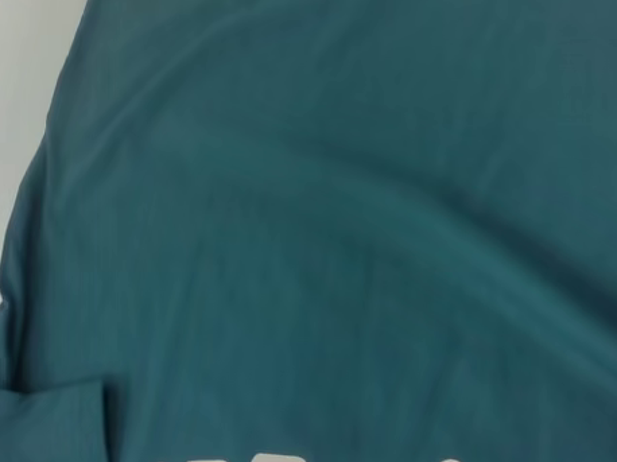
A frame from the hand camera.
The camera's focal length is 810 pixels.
Operator: What's the depth of point (208,450) in this frame?
A. 14.8 in B. 23.0 in C. 35.6 in
Robot: A. 14.8 in
Operator: I want the one farther from the camera, point (511,424) or point (39,311).
A. point (511,424) B. point (39,311)
Robot: B. point (39,311)
Operator: Let me know the depth of point (546,434).
A. 22.5 in B. 11.4 in
Robot: B. 11.4 in
Operator: Quick one: depth of point (477,42)?
A. 15.7 in B. 8.6 in
Robot: A. 15.7 in
